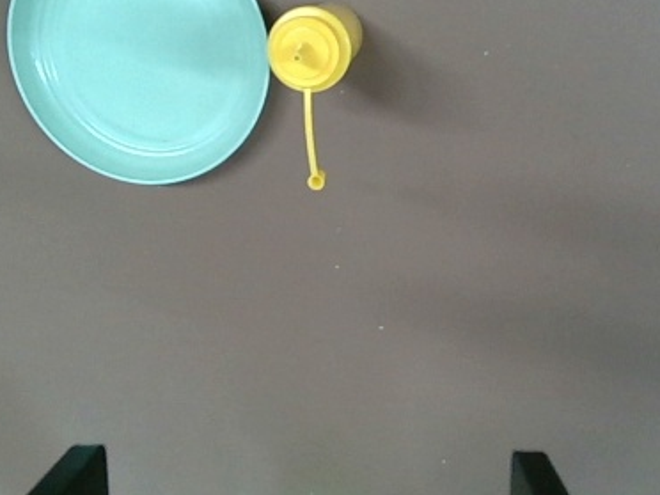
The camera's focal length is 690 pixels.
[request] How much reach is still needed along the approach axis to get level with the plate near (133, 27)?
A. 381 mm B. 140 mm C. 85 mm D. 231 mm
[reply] A
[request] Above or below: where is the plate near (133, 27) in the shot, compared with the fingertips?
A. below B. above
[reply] B
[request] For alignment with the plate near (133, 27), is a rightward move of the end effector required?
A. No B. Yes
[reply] A
